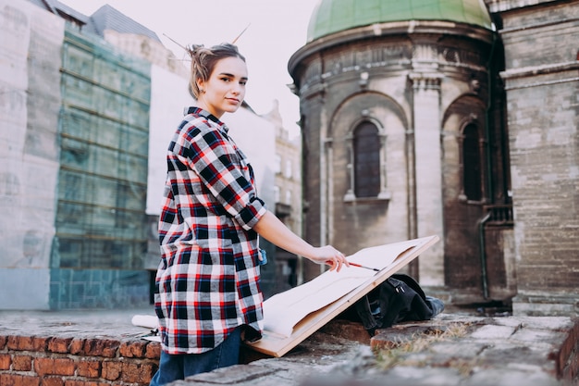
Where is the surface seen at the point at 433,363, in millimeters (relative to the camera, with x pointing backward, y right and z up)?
(-1949, 497, -588)

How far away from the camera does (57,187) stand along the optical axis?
20188 millimetres

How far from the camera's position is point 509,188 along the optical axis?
62.9 feet

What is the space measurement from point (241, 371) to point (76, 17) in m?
25.0

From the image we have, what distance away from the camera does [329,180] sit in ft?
65.3

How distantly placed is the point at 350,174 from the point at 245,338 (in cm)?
1680

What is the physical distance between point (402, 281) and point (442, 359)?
1.84 meters

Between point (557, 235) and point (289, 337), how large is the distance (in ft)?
45.2

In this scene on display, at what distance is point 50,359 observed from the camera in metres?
3.64

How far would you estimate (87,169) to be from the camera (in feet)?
70.7

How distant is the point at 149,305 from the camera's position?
893 inches

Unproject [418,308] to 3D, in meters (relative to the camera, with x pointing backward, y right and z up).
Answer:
(-3.75, 0.86, -0.77)

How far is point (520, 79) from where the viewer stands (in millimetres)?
15719

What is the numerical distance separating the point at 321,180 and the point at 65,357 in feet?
54.6

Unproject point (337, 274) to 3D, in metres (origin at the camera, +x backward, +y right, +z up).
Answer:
(-3.91, 0.33, -0.56)

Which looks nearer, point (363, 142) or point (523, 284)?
point (523, 284)

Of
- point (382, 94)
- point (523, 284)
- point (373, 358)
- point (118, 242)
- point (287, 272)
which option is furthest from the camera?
point (287, 272)

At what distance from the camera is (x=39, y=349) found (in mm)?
3693

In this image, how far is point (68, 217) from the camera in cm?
2055

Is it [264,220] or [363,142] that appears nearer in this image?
[264,220]

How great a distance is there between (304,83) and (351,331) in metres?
18.5

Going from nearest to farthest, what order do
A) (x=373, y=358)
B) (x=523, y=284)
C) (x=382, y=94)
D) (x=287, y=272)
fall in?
(x=373, y=358) → (x=523, y=284) → (x=382, y=94) → (x=287, y=272)

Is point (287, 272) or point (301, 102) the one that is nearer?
point (301, 102)
